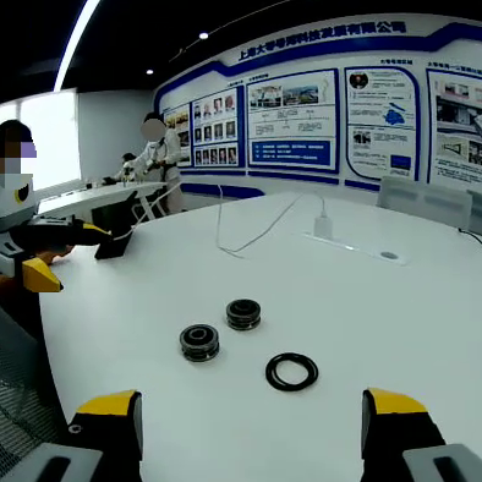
Please work out how wide the wheel seen at column 200, row 343 is. Give it in cm. Answer in a sentence.
Answer:
From the image, the width of the wheel seen at column 200, row 343 is estimated at 3.7 cm.
